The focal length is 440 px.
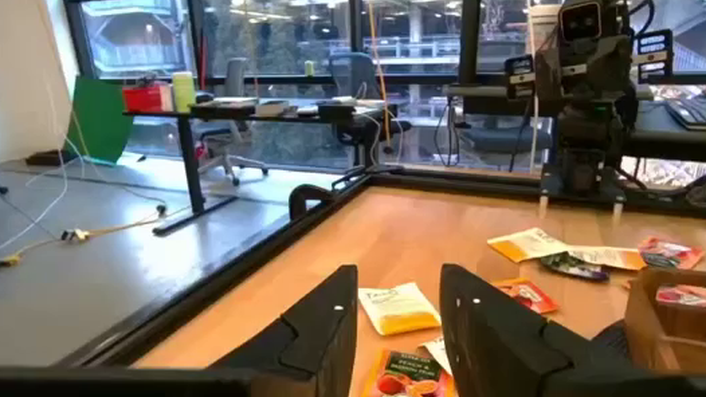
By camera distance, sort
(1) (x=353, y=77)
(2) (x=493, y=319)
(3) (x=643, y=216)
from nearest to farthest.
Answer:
(2) (x=493, y=319) < (3) (x=643, y=216) < (1) (x=353, y=77)

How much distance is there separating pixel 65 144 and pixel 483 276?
5.17 m

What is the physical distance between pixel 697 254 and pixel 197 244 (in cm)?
255.4

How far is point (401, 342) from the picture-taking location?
381 millimetres

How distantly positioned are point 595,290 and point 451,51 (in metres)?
3.02

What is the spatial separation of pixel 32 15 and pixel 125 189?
2.02 meters

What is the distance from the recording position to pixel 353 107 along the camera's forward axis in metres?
2.06

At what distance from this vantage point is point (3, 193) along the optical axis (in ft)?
12.05

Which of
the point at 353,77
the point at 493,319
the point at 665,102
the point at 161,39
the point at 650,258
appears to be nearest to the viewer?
the point at 493,319

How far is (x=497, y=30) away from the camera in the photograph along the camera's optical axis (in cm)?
275.1

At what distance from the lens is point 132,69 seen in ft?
14.42

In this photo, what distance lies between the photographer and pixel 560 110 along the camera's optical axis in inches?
24.23

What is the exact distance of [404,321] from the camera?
0.41m

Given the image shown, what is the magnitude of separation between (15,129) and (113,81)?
1001 mm

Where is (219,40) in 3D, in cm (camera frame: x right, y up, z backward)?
(-118.0, 139.3, -387.8)

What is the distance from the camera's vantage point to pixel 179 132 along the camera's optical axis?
9.552 ft

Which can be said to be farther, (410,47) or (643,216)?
(410,47)

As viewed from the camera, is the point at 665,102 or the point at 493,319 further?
the point at 665,102

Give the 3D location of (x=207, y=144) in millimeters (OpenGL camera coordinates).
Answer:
(-1299, 484, -3911)

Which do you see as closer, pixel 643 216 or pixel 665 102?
pixel 643 216

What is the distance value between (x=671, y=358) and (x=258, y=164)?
13.063 feet

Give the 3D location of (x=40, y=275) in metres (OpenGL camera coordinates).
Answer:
(-1.673, -0.414, -2.333)

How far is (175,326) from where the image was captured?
16.27 inches
